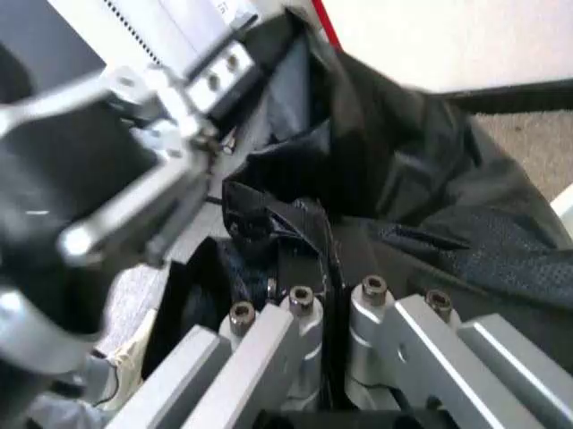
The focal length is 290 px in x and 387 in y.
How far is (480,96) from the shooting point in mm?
582

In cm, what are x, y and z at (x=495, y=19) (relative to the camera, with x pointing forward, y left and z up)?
(48.1, -35.4, 24.4)

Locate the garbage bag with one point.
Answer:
(430, 206)

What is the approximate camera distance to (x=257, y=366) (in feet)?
0.215

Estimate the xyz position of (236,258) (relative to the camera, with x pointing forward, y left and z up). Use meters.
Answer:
(0.128, 0.020, -0.014)

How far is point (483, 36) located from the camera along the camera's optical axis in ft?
1.670

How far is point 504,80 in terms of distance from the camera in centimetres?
54.3

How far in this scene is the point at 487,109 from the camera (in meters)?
0.587

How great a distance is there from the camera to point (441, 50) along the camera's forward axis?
571 millimetres

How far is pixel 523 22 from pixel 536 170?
18.4 cm

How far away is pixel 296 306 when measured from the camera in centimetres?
8.6

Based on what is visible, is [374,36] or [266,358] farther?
[374,36]

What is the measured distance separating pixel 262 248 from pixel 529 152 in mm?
603

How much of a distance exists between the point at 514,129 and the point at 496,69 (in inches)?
3.65

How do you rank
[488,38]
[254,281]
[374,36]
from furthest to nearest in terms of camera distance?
[374,36] > [488,38] > [254,281]

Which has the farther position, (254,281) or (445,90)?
(445,90)

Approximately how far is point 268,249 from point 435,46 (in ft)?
1.984

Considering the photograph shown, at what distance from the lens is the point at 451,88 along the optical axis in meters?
0.614
